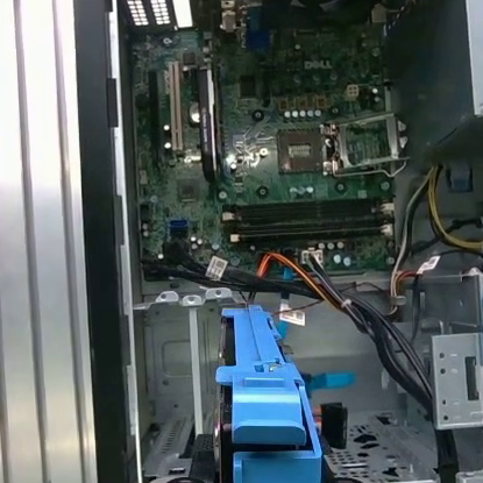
Teleop here, how wide is the small square chip near [298, 147] so I can set the jaws?
Answer:
4.1 centimetres
Along the viewing direction, how far away is the small square chip near [298, 147]?
Answer:
44.3 centimetres
